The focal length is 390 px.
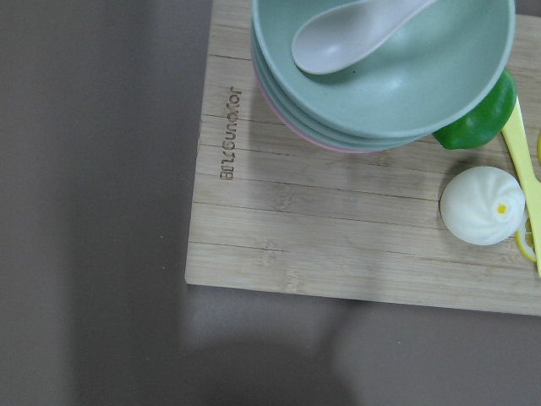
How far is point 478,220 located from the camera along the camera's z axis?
28.2 cm

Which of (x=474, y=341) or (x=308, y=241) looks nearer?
(x=308, y=241)

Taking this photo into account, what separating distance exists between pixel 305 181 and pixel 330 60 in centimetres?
9.8

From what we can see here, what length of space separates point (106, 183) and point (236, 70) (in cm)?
13.6

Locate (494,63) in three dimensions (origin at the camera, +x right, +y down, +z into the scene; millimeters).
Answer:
(115, -71, 202)

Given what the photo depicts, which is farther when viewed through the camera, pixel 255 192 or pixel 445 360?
pixel 445 360

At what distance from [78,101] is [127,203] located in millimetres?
89

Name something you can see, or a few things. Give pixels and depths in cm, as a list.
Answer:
- wooden board (339, 236): 30.9 cm

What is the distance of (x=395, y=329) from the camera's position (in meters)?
0.33

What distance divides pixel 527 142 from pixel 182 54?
11.18 inches

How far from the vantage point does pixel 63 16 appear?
30.3cm

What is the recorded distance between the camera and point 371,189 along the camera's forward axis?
307 millimetres

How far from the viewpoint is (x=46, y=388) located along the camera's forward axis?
1.051ft

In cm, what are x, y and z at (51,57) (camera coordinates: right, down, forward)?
(-17.1, -11.3, 30.4)

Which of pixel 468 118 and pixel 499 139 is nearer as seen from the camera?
pixel 468 118

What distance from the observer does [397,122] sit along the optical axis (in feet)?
0.72

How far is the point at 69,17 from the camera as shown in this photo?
0.30m

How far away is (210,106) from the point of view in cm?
29.7
